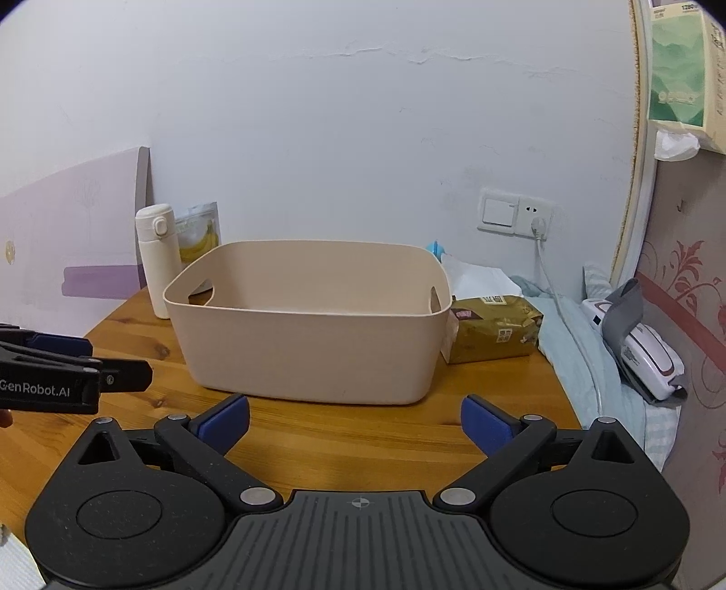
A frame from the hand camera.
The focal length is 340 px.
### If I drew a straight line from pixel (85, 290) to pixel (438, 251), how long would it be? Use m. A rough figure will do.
Approx. 0.94 metres.

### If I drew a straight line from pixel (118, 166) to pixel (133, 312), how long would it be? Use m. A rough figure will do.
Approx. 0.43 metres.

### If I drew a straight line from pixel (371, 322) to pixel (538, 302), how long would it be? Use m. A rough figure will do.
Approx. 0.42 metres.

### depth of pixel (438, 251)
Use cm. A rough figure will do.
Approx. 63 centimetres.

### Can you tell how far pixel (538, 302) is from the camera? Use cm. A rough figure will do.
Approx. 56 centimetres.

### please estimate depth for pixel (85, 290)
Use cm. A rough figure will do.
Approx. 73 centimetres.

